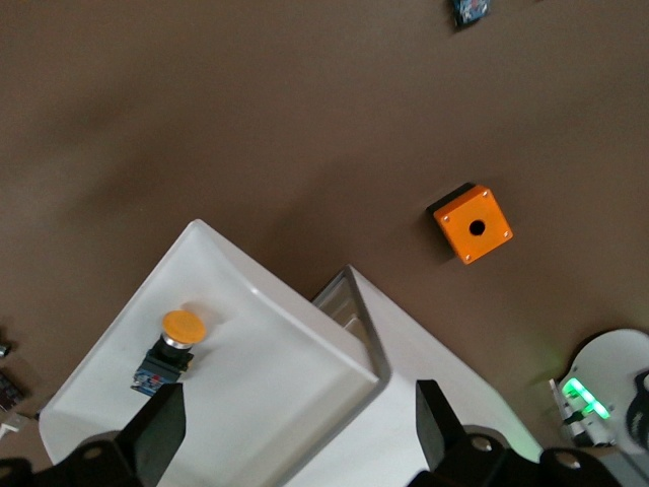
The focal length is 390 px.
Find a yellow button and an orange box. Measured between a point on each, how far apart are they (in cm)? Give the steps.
Yellow button: at (184, 327), depth ≈ 34.6 cm
Orange box: at (474, 225), depth ≈ 52.4 cm
Difference across the image ≈ 33.8 cm
Depth difference = 52.4 - 34.6 = 17.8 cm
Total distance = √(difference across the image² + depth difference²) = √(33.8² + 17.8²) = 38.2 cm
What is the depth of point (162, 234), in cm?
56.3
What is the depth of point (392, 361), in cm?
34.2
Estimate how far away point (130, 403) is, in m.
0.39
